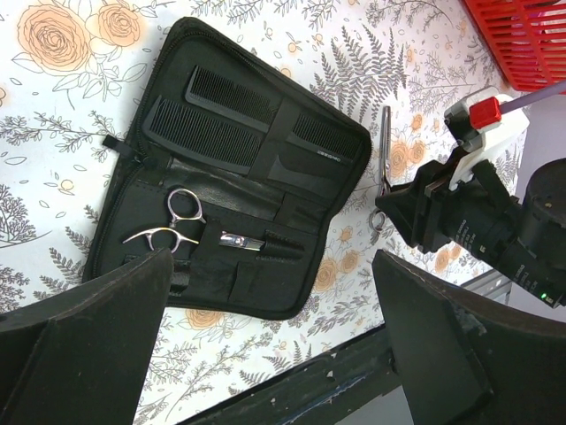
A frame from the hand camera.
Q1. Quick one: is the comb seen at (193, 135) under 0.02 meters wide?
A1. no

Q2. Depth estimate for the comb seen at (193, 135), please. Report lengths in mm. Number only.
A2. 261

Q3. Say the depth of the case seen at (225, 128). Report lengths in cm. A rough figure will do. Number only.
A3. 27

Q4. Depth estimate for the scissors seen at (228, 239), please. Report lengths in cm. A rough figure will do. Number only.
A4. 31

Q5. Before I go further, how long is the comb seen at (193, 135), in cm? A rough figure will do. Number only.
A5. 9

